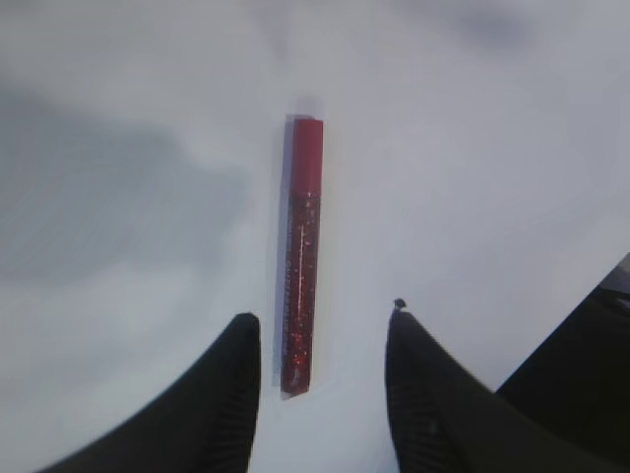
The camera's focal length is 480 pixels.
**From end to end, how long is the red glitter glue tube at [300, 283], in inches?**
4.9 inches.

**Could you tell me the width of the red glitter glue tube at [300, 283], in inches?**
0.5 inches.

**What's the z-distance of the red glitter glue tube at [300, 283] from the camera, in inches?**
8.5 inches.

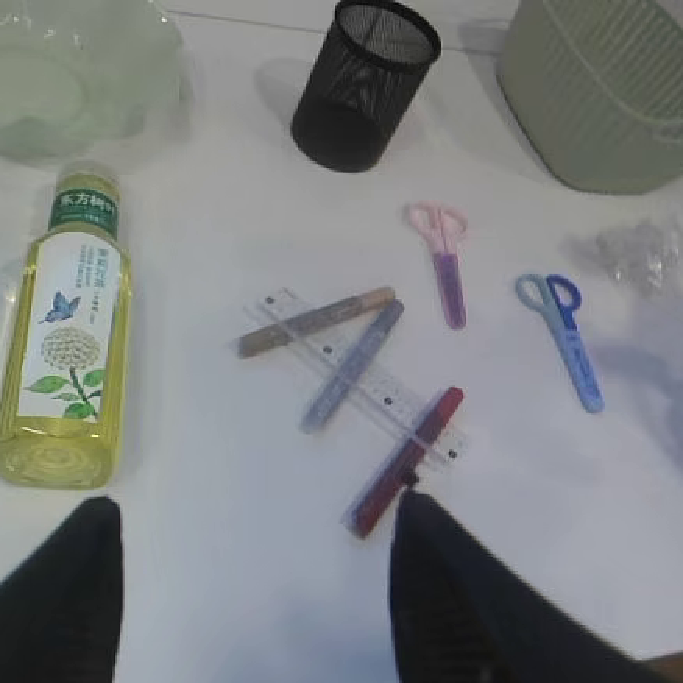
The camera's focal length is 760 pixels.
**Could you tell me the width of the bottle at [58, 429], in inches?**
2.2 inches.

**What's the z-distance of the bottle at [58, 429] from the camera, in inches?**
14.1 inches.

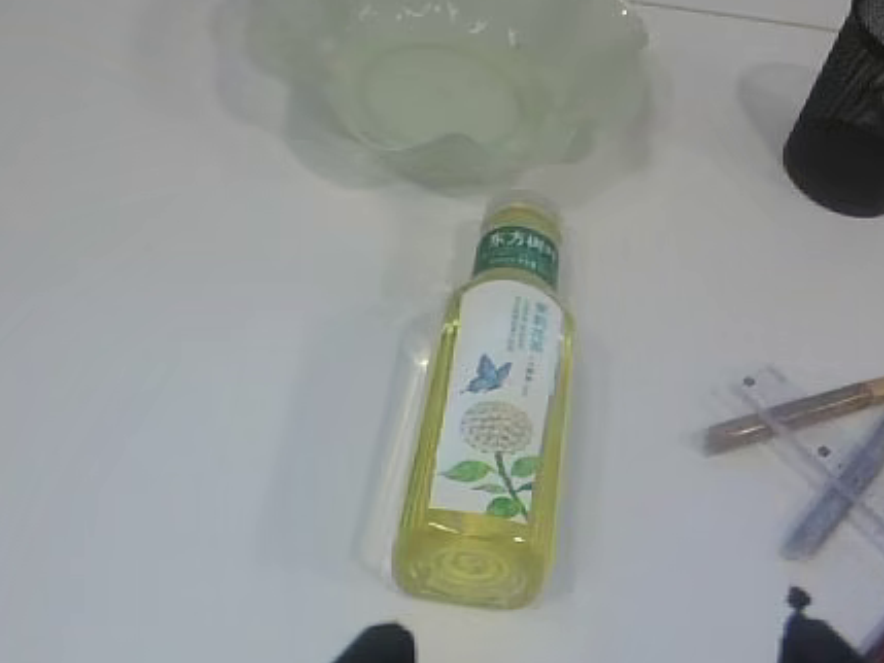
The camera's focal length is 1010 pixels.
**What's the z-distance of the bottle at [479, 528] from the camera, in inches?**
14.5 inches.

